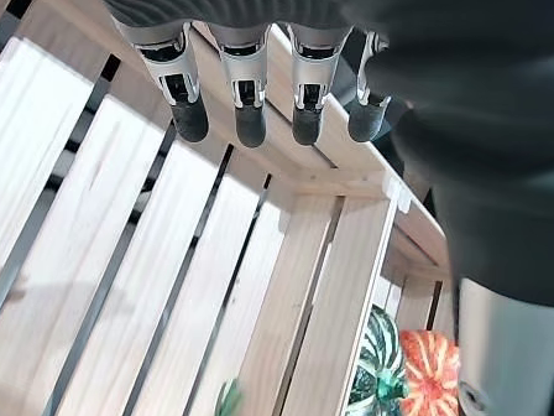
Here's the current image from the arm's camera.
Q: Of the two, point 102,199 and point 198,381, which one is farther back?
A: point 198,381
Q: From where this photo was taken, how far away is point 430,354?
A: about 62.7 cm
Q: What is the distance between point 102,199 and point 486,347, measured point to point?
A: about 34.3 cm
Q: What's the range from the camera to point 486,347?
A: about 10.3 cm
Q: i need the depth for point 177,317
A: about 43.2 cm
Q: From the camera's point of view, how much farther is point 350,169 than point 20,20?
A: about 19.5 cm
